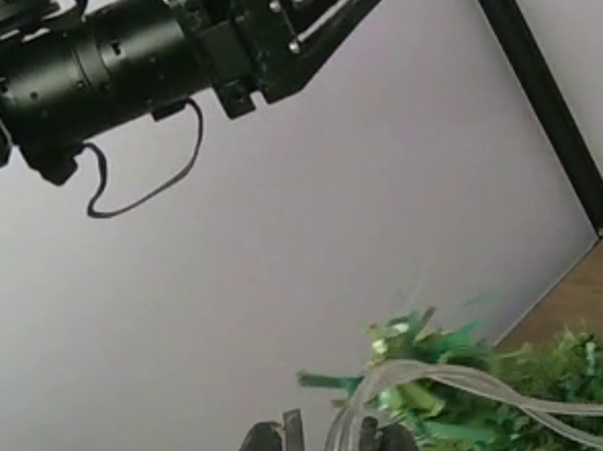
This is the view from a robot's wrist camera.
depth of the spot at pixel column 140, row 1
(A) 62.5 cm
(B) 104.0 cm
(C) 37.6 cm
(C)
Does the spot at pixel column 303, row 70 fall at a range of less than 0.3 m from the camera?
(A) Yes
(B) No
(B)
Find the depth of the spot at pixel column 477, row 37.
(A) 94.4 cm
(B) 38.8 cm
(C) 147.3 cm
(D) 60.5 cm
(A)
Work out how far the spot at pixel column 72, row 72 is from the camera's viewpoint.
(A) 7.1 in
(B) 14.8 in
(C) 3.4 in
(B)
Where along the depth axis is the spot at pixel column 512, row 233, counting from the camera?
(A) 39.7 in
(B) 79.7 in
(A)
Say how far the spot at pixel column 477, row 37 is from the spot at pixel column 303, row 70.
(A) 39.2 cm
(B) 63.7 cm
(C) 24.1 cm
(B)
